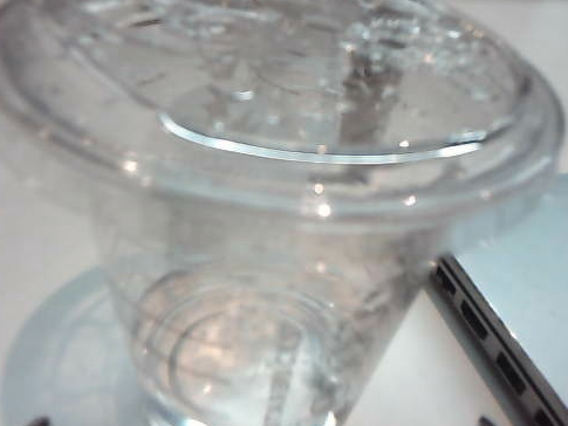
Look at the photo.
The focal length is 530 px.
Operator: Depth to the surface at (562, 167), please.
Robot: About 304 mm
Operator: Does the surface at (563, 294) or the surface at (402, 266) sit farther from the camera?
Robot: The surface at (402, 266)
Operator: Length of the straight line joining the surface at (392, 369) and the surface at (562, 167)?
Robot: About 196 mm
